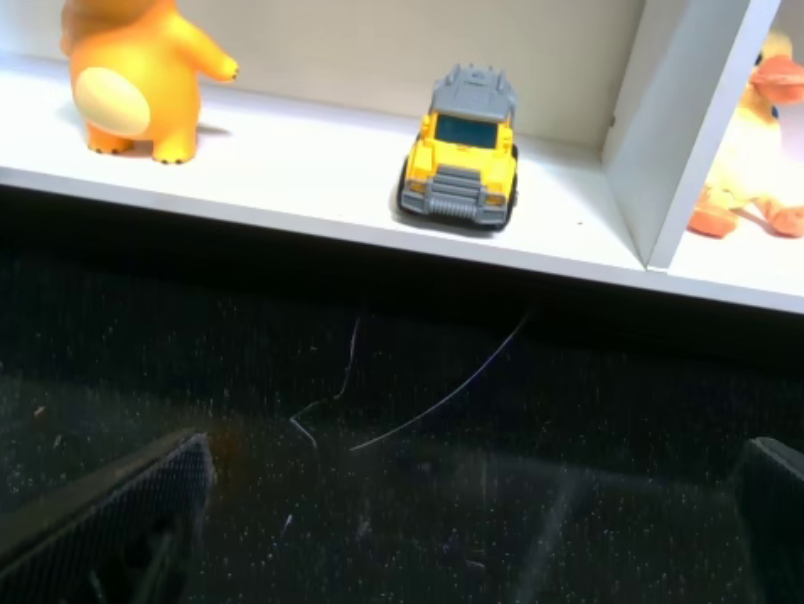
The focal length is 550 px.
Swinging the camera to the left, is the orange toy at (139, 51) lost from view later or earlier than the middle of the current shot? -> later
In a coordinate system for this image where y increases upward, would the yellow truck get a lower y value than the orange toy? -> yes
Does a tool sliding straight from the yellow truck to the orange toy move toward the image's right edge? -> no
